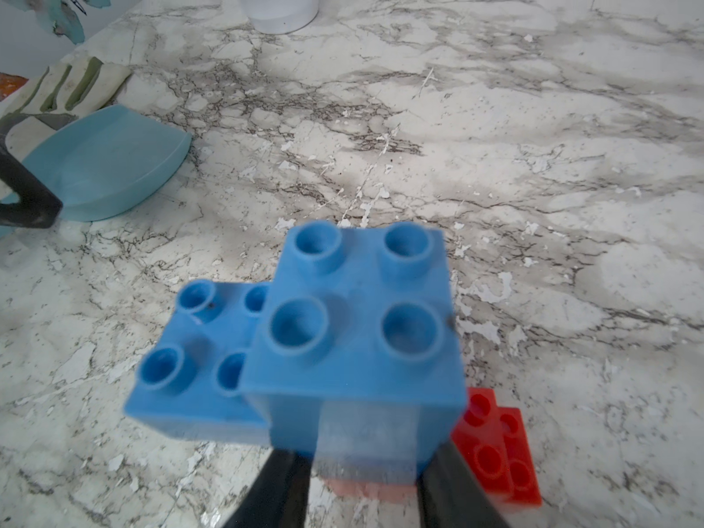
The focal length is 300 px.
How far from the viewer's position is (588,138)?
0.23m

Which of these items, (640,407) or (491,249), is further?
(491,249)

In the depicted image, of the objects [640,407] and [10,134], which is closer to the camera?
[640,407]

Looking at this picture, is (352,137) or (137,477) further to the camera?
(352,137)

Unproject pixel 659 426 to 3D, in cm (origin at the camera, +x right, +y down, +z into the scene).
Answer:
(15.2, 7.5, 14.4)

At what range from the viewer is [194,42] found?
1.290 ft

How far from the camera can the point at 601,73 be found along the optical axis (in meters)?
0.26

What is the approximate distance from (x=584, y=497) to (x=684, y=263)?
5.72 inches

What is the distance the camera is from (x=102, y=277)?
23.8 cm

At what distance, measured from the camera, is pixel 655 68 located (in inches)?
10.03

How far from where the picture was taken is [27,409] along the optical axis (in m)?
0.20

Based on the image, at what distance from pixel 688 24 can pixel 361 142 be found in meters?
0.33

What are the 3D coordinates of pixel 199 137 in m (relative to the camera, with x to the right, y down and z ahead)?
(-0.154, -0.119, 0.301)

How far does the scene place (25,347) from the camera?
219 millimetres

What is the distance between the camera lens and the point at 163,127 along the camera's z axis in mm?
309

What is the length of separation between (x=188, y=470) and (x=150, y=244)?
0.537 feet

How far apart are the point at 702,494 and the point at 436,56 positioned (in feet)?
1.16
